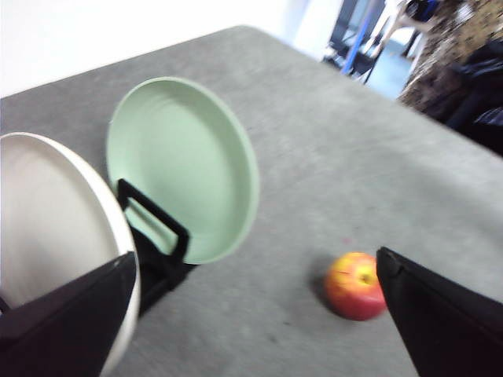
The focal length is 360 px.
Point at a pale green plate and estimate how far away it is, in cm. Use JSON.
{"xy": [177, 143], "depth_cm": 39.7}
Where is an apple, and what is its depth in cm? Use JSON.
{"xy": [355, 294], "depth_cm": 38.7}
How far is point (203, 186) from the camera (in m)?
0.39
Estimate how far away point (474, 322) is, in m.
0.08
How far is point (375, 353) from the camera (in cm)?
40.4
